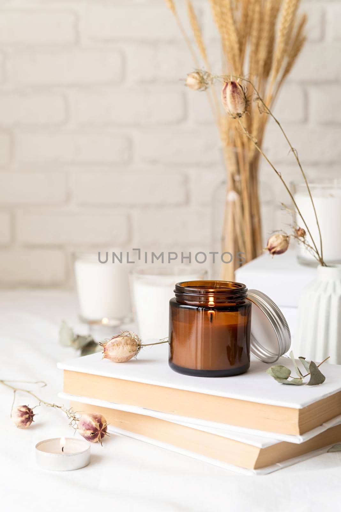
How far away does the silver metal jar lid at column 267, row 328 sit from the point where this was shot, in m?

0.68 meters

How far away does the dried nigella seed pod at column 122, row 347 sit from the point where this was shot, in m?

0.67 meters

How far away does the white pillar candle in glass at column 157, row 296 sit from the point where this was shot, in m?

0.89 meters

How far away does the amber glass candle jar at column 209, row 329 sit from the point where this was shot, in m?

0.64 meters

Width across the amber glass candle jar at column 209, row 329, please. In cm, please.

7 centimeters

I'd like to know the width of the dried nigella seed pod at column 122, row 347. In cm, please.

2 centimeters

